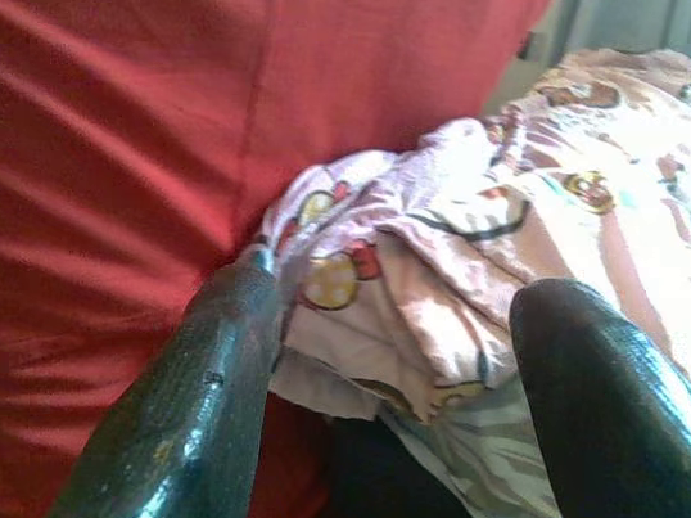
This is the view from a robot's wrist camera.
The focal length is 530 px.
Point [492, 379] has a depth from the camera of 46.4 cm.
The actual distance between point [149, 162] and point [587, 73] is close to 117.0 cm.
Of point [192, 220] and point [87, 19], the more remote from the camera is point [192, 220].
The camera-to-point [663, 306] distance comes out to 48.8 cm.
